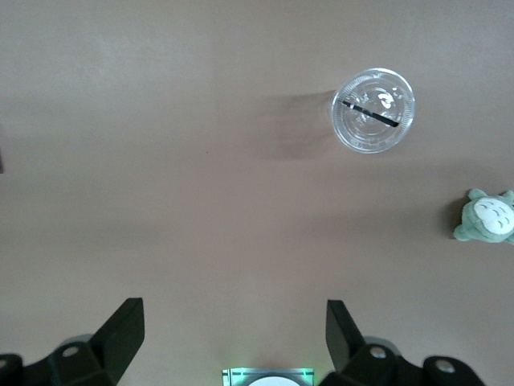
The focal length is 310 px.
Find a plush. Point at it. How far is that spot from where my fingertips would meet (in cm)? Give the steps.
Where the fingertips would meet: pixel (238, 307), depth ≈ 16.4 cm
Plush: pixel (487, 216), depth ≈ 49.6 cm
Forward = object depth - fingertip depth = 49.6 - 16.4 = 33.2 cm
Right of the fingertips ≈ 38.0 cm
Down from the fingertips ≈ -2.4 cm
Distance = √(forward² + right² + down²) = √(33.2² + 38.0² + (-2.4)²) = 50.5 cm
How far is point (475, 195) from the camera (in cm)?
53.6
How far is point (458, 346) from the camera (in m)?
0.639
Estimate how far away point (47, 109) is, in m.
0.509
